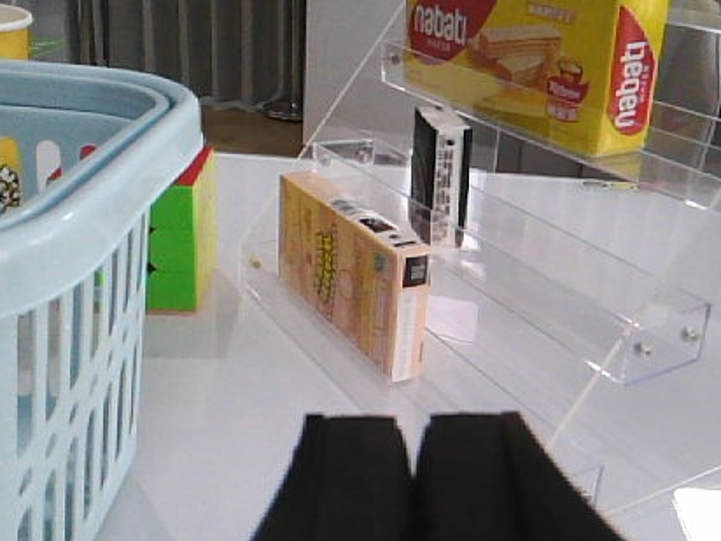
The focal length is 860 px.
I'm trying to tell which is farther from the camera, point (105, 419) or point (214, 428).
point (214, 428)

Say the depth of point (515, 512). Use m. Digits only.
0.093

So how far is point (226, 501) from point (214, 428), in m? Digits only.
0.061

Say how far point (676, 174) is from point (515, 512). Use m. Digits only.
0.392

